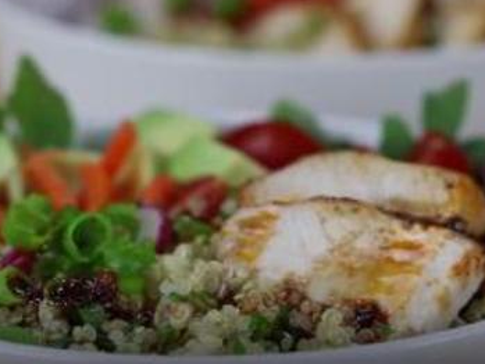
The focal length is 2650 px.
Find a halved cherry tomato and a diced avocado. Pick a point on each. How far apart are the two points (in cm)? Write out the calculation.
Halved cherry tomato: at (273, 143), depth ≈ 78.8 cm
Diced avocado: at (213, 163), depth ≈ 77.3 cm
Gap across the image ≈ 1.9 cm
Depth gap = 78.8 − 77.3 = 1.5 cm
Straight-line distance = √(gap across the image² + depth gap²) = √(1.9² + 1.5²) = 2.4 cm
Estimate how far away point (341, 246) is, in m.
0.676
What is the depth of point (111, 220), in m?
0.709
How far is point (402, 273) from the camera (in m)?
0.666
